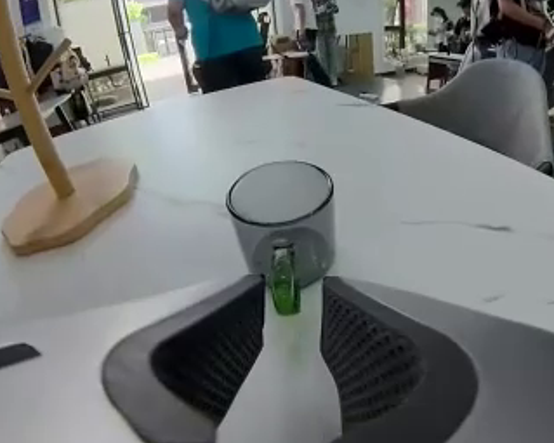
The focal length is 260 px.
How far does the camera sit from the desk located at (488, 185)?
184mm
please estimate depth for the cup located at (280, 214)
131mm
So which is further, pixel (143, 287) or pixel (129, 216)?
pixel (129, 216)
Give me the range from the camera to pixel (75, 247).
206mm
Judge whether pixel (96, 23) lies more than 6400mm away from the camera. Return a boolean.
false
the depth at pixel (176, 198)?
242mm
